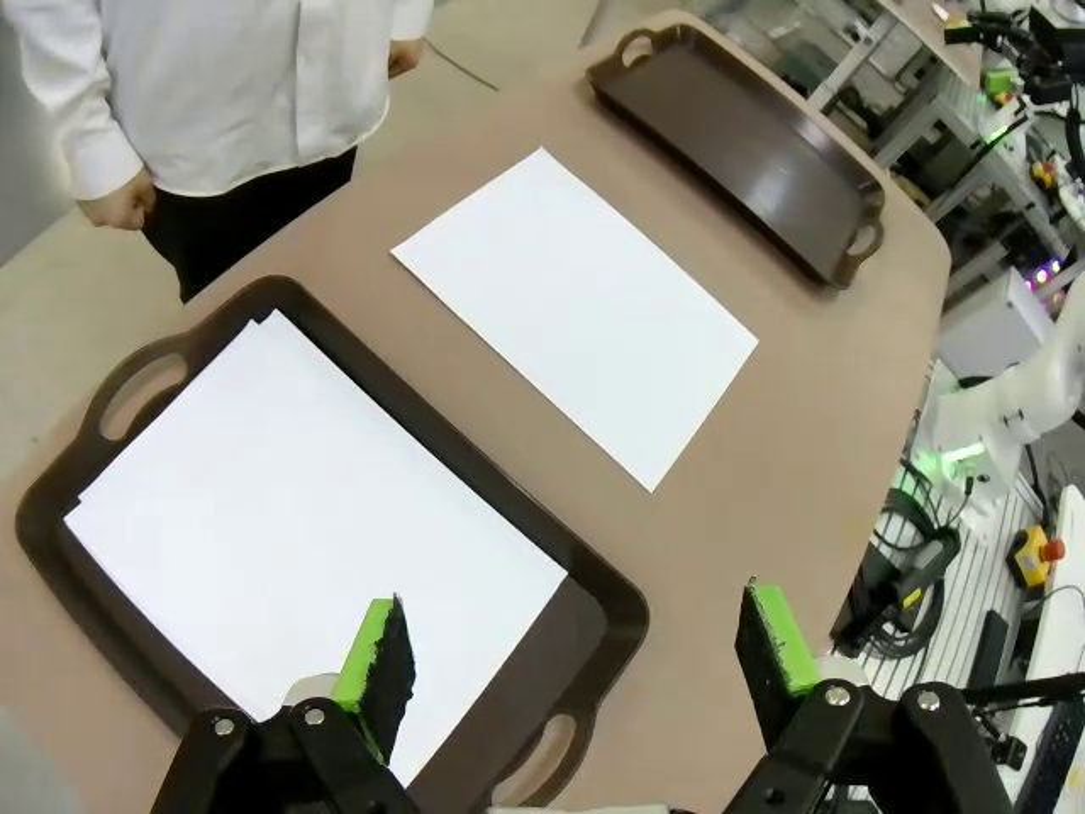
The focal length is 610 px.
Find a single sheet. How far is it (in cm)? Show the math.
Location: (577, 316)
Opposite edges: (467, 198), (705, 417)
Apparent size = √((705 − 467)² + (417 − 198)²) = 323 px
Real size ≈ 29.6 cm
Distance from the camera = focal length × real size ÷ apparent size = 610 × 29.6 ÷ 323 = 55.9 cm
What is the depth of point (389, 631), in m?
0.125
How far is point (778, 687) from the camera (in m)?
0.103
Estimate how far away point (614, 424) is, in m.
0.503
